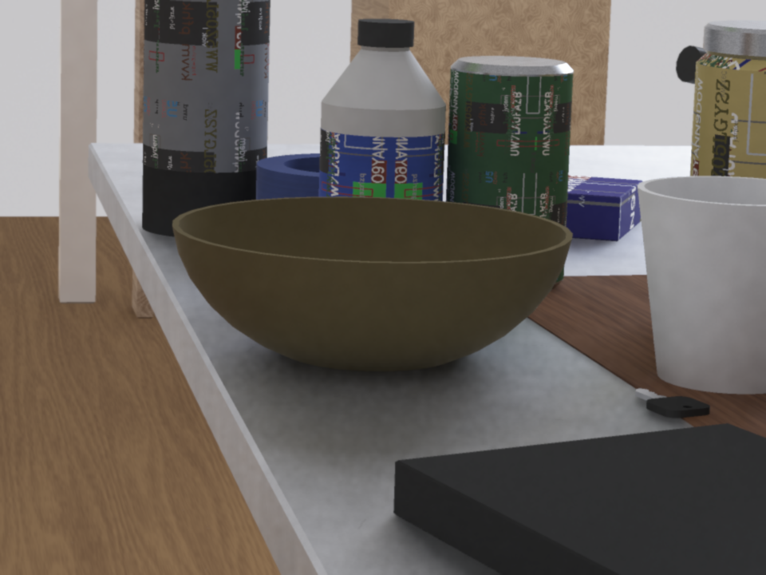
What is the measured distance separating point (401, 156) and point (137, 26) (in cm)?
320.5

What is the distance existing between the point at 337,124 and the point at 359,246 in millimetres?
83

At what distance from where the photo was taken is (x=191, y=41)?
1.34 m

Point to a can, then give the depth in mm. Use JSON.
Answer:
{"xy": [511, 135], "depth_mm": 1193}

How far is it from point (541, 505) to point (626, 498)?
0.103 feet

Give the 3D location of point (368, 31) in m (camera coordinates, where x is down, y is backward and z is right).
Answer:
(-0.135, -1.193, -0.008)

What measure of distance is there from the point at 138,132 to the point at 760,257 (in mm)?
3416

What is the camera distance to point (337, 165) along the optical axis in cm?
119.4

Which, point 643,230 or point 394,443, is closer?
point 394,443

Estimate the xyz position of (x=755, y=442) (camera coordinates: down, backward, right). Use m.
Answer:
(0.058, -0.841, 0.138)

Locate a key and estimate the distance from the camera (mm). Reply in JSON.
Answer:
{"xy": [673, 405], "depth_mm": 963}

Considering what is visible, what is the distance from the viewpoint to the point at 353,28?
3.88 meters

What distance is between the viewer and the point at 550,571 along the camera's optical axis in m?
0.71

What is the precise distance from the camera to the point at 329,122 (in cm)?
119.6

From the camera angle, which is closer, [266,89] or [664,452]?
[664,452]

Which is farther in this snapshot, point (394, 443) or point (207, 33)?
point (207, 33)

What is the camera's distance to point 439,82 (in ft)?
11.85

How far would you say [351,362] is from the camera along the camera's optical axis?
3.322 ft

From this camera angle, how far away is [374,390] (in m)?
0.99
